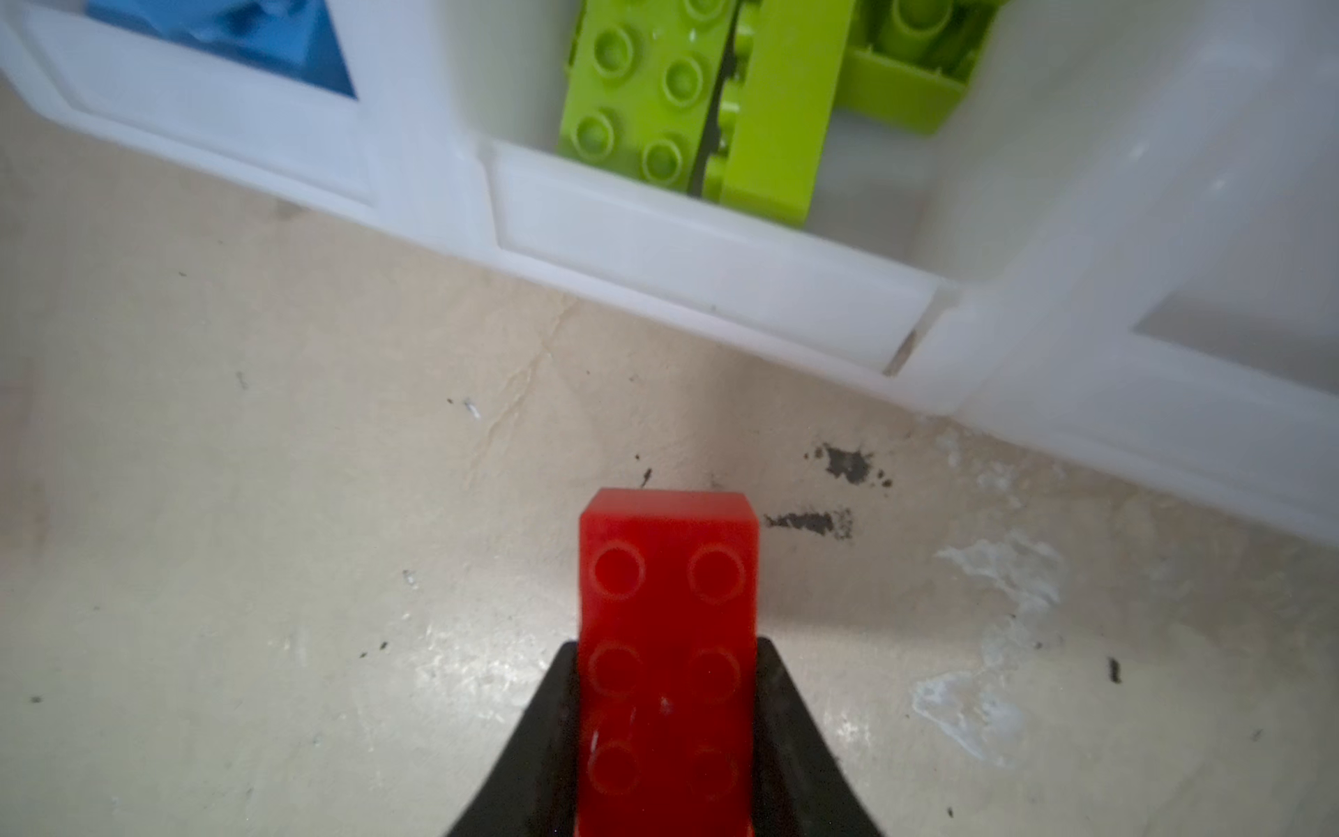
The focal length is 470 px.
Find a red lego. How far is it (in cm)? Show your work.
Pixel: (667, 646)
Edge pixels: (578, 662), (754, 666)
Size in the image = √((754 − 578)² + (666 − 662)²) = 176 px
True size ≈ 3.0 cm
Distance = focal length × true size / size in the image = 470 × 3.0 / 176 = 8.0 cm
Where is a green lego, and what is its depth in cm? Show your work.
Pixel: (648, 47)
Edge pixels: (569, 59), (710, 96)
Size in the image = √((710 − 569)² + (96 − 59)²) = 146 px
True size ≈ 3.2 cm
Distance = focal length × true size / size in the image = 470 × 3.2 / 146 = 10.3 cm
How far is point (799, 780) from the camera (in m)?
0.06
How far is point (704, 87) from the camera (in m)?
0.11
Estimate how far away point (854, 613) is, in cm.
13.2
